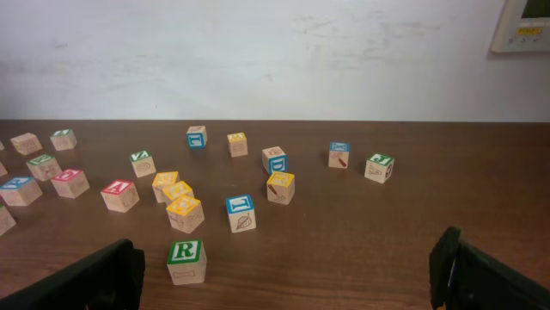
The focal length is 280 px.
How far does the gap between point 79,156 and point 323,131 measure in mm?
478

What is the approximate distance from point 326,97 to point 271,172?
10.00 inches

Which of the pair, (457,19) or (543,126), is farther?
(543,126)

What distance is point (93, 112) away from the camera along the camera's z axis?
68.0 centimetres

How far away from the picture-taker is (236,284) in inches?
10.87

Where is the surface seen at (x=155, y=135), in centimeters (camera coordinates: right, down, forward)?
(-24.8, -3.9, 59.3)

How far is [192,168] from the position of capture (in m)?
0.471

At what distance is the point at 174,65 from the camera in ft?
1.984

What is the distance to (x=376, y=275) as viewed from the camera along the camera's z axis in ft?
0.915

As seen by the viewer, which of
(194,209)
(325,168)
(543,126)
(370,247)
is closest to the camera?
(370,247)

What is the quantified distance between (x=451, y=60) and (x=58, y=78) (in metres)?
0.860

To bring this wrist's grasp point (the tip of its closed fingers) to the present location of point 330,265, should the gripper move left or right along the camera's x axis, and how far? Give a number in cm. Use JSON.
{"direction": "right", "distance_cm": 6.1}

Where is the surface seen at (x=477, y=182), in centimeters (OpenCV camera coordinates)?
(30.4, 4.2, 41.0)

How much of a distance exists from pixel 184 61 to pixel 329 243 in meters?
0.484

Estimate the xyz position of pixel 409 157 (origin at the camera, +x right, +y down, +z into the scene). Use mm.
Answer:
(236, 5, 478)

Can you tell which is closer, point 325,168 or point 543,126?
point 325,168

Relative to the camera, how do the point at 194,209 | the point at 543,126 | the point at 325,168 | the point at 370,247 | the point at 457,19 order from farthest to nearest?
the point at 543,126
the point at 457,19
the point at 325,168
the point at 194,209
the point at 370,247

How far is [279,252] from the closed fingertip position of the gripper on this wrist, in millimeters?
227

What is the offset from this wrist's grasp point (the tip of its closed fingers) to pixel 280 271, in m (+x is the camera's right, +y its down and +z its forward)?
(0.009, 0.087, 0.193)

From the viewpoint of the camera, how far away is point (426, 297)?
25.7 cm

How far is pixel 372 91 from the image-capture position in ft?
1.943

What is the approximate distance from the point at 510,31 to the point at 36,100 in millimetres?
1031

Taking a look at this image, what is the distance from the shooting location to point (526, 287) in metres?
0.061

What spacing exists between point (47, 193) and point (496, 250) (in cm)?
60.2

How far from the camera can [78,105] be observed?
2.211ft

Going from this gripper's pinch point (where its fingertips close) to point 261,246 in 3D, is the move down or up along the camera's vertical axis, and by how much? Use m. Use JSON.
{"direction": "down", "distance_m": 0.071}

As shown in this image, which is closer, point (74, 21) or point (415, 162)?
point (415, 162)
